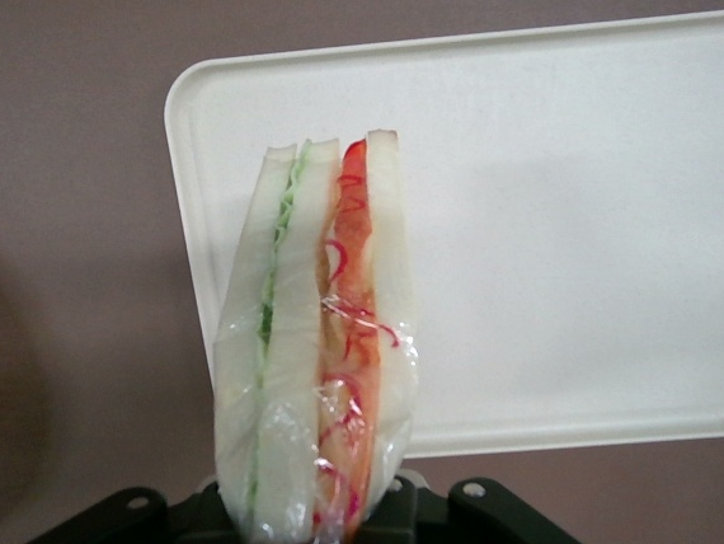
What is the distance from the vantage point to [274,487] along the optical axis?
94 millimetres

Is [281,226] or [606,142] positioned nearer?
[281,226]

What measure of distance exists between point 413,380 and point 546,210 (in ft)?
0.77

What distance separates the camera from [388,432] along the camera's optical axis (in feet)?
0.35

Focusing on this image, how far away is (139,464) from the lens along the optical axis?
0.37m

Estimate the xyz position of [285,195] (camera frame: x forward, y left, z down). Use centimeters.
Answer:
(13.5, 2.1, -2.1)

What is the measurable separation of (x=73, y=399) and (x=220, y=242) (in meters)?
0.17

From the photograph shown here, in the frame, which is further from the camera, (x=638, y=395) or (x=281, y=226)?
(x=638, y=395)

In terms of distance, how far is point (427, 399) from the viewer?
34.3cm

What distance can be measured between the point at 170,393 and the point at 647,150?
1.173ft

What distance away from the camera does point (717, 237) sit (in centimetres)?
30.8

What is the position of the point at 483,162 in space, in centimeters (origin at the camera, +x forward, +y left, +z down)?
(30.7, -7.6, -6.8)

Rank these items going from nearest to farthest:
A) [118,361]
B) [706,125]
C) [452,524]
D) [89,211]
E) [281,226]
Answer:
[452,524] → [281,226] → [706,125] → [89,211] → [118,361]

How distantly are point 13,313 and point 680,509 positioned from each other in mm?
502

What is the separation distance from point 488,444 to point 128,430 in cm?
26.3

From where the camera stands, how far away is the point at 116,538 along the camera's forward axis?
0.10m

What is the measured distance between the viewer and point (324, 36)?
0.30 meters

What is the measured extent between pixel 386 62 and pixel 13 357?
0.33 m

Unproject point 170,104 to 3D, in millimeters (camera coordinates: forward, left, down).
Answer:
(306, 116, -102)

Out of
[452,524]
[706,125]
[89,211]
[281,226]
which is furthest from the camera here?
[89,211]

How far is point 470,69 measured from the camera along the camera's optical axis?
296 mm

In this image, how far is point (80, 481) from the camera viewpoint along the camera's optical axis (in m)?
0.38
